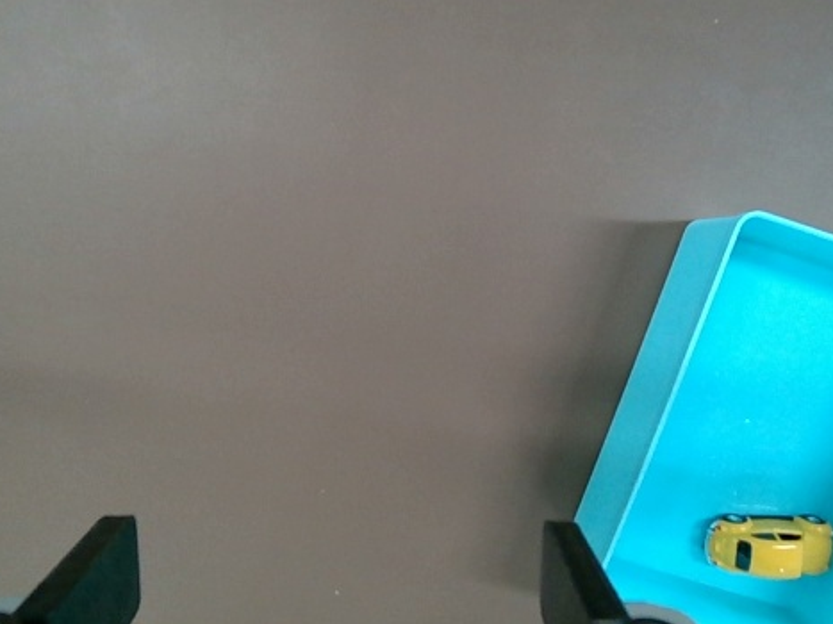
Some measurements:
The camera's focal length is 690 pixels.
Q: From which side should air be blown at the yellow beetle car to move it away from the photo's middle, left or right?
a: right b: left
A: b
Q: After exchanging the two side halves of this picture, would the left half contain the yellow beetle car?
a: yes b: no
A: a
